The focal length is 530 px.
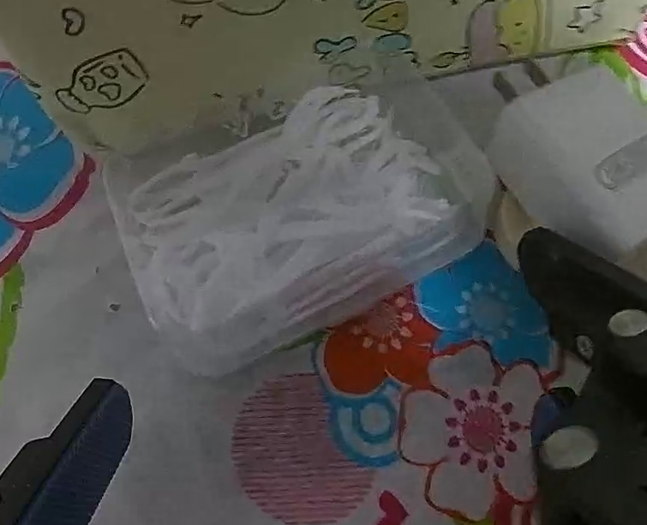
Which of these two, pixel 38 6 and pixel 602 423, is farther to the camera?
pixel 38 6

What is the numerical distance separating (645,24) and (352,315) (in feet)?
0.578

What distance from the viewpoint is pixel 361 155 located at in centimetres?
13.2

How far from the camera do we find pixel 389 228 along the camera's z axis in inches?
4.89

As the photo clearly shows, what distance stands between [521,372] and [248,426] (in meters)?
0.070

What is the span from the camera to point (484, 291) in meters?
0.135

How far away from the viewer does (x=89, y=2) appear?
3.57 inches

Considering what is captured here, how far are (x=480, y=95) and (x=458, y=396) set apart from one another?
0.305ft

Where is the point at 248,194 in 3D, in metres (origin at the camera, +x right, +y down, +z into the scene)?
(-0.019, -0.017, 0.131)

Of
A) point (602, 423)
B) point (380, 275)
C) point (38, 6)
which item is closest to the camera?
point (602, 423)

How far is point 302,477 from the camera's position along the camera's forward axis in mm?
119

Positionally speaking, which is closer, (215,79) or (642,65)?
(215,79)

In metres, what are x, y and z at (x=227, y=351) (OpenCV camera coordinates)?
(-0.023, 0.021, 0.122)

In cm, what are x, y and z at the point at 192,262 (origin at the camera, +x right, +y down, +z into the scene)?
(-3.2, 0.0, 12.5)

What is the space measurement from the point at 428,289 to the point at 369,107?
5.1 cm

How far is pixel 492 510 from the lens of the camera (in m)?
0.114

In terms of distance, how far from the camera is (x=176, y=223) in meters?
0.132

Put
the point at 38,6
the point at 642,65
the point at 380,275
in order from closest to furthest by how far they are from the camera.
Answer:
the point at 38,6 < the point at 380,275 < the point at 642,65

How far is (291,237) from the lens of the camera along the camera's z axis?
0.410 feet

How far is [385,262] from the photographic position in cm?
12.2

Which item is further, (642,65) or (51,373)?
(642,65)

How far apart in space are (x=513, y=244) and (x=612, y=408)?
0.074m

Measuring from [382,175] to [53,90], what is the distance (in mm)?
85
